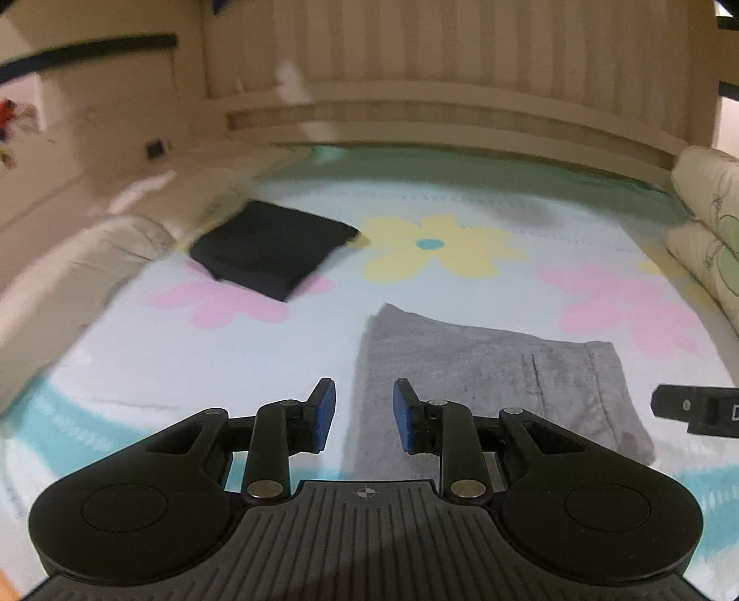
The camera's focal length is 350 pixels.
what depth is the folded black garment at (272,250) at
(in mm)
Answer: 580 mm
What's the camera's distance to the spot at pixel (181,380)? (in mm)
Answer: 394 mm
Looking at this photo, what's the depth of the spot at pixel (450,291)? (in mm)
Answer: 499 mm
